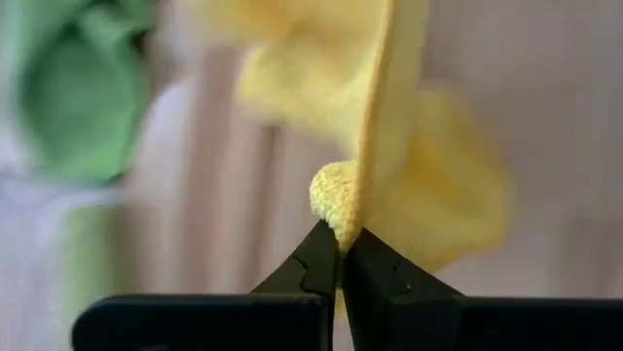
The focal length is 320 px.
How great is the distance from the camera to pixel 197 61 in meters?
0.269

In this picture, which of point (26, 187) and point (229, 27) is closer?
point (229, 27)

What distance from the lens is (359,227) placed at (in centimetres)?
9.3

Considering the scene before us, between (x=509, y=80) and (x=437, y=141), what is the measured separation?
0.193ft

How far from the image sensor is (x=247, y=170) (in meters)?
0.248

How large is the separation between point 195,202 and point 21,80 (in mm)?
192

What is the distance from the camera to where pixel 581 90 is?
7.14 inches

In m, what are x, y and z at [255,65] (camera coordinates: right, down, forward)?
(-0.046, -0.088, 0.247)

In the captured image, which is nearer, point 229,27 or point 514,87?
point 514,87

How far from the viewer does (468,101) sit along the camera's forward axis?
0.200 meters

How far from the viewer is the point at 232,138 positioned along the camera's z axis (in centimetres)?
25.4

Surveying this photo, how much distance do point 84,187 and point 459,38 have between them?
1.136 ft

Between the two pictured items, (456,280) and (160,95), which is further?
(160,95)

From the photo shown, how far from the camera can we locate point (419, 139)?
19.2 centimetres

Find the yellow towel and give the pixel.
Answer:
(336, 199)

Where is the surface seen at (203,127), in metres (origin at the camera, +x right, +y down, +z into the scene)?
(-0.092, -0.042, 0.263)

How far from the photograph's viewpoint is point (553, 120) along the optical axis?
7.29 inches

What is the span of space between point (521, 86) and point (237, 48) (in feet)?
0.680
